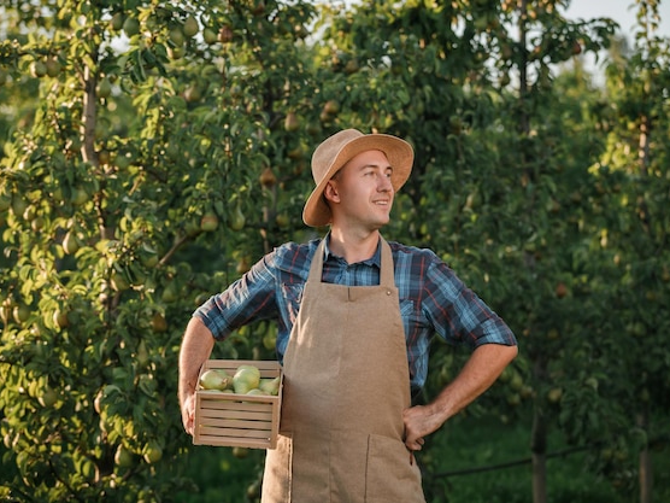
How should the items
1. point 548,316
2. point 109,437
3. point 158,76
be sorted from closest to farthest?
point 109,437 < point 158,76 < point 548,316

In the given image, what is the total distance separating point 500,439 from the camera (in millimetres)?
9798

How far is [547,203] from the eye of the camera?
19.2ft

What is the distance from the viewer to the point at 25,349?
4442 mm

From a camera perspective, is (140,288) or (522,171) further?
(522,171)

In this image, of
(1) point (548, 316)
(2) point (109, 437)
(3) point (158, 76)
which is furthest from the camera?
(1) point (548, 316)

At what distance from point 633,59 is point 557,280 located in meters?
1.49

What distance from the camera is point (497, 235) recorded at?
5698 mm

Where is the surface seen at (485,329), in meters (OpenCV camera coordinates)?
(0.43, 0.22, 2.89)

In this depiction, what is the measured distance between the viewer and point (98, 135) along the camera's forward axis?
4.85m

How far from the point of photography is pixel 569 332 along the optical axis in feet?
20.3

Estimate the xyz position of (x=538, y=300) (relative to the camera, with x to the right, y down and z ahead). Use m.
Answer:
(1.16, 0.28, 5.73)

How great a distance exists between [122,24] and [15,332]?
1468mm

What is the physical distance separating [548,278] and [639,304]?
22.2 inches

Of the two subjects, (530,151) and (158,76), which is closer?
(158,76)

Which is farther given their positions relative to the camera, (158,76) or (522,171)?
(522,171)

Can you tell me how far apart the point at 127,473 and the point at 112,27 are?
208cm

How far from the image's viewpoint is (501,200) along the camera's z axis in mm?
5986

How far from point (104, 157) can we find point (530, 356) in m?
2.96

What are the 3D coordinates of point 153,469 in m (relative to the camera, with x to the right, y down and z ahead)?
(-0.83, 1.00, 4.63)

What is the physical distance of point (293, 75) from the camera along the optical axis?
5320mm

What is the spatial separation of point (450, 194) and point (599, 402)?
4.54ft

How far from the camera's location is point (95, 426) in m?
4.75
